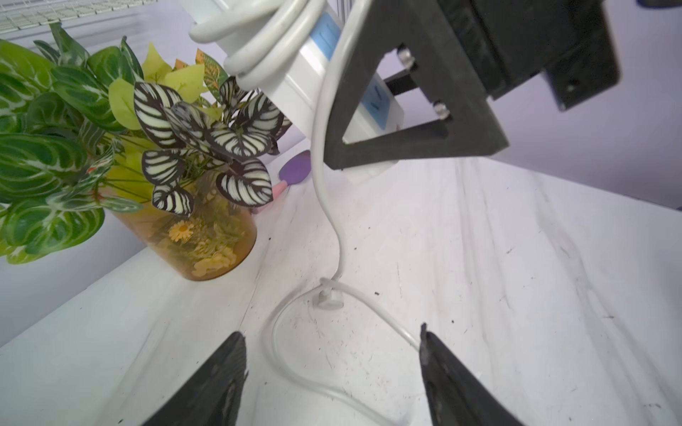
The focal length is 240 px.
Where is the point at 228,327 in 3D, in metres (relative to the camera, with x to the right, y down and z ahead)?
(-0.147, 0.151, 0.328)

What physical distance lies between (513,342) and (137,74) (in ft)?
1.562

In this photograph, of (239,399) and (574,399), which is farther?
(574,399)

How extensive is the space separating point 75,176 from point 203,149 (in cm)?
11.2

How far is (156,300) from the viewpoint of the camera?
36.8 centimetres

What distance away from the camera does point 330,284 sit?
35.6 centimetres

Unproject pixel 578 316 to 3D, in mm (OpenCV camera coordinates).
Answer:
(296, 122, 291)

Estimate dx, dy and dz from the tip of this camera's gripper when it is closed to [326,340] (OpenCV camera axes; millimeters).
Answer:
(-11, 104, 209)

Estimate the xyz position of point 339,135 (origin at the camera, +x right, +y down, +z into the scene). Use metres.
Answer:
(0.002, -0.033, 0.112)

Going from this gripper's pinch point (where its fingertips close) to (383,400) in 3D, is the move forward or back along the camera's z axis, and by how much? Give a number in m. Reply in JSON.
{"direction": "forward", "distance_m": 0.161}

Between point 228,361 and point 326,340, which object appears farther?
point 326,340

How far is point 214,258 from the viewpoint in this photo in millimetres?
360

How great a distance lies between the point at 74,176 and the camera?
19.5 cm

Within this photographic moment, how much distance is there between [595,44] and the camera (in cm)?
6.4

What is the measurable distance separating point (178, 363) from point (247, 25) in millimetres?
364

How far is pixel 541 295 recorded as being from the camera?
313 mm

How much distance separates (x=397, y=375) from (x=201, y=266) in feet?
0.985

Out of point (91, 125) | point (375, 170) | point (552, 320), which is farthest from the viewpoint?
point (552, 320)

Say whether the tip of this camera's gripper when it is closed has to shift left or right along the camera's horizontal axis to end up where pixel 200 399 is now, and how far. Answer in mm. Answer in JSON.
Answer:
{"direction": "left", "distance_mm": 36}

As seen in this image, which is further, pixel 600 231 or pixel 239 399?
pixel 600 231

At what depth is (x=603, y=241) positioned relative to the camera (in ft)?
1.170

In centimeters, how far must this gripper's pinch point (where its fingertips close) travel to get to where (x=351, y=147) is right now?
8.1

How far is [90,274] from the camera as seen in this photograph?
40.4cm

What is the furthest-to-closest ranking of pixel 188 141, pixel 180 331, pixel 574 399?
1. pixel 180 331
2. pixel 574 399
3. pixel 188 141

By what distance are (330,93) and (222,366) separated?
0.099m

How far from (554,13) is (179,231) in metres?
0.365

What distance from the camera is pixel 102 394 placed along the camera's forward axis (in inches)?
11.33
